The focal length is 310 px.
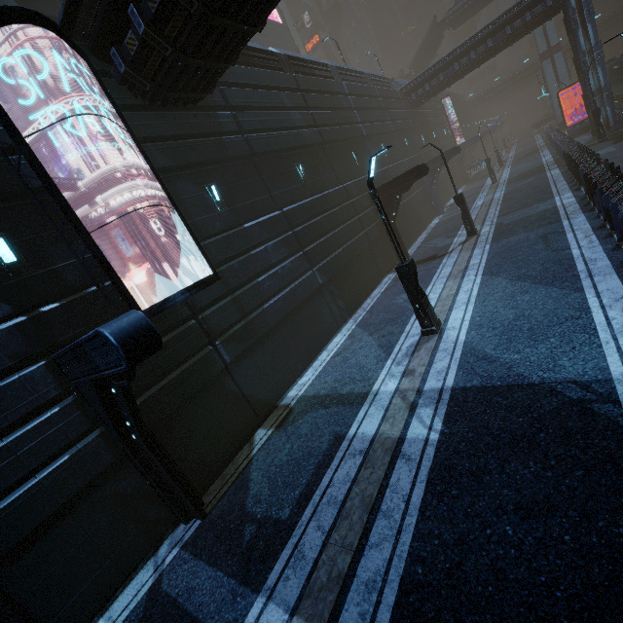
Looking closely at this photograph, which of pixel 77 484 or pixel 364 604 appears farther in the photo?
pixel 77 484

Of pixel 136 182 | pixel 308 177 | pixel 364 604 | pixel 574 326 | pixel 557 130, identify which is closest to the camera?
pixel 364 604

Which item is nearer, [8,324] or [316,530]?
[316,530]

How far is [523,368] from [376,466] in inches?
152

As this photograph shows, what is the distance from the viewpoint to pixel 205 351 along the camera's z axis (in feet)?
29.9

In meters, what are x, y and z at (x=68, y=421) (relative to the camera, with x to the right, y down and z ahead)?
(-5.06, 2.28, 6.50)

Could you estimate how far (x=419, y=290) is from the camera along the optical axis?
999 centimetres

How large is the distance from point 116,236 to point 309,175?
32.9 feet

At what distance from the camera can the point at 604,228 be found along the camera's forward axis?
10.9 m

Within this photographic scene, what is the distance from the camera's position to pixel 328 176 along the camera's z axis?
16828 mm

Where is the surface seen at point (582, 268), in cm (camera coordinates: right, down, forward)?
(806, -129, 927)

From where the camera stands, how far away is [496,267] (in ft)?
40.5

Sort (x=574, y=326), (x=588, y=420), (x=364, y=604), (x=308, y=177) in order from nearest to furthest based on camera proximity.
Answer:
1. (x=364, y=604)
2. (x=588, y=420)
3. (x=574, y=326)
4. (x=308, y=177)

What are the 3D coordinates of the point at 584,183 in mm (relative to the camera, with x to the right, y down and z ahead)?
(12779, -5991, 14578)

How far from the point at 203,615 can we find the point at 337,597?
251 cm

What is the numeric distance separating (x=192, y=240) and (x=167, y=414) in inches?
190

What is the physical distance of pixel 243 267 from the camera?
35.6 ft

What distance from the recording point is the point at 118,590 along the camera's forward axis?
6688 mm

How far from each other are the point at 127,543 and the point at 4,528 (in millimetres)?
2359

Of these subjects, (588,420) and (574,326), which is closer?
(588,420)

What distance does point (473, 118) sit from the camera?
214 feet

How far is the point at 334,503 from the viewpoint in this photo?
19.8 ft

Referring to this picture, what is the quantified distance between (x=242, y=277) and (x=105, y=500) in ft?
22.7
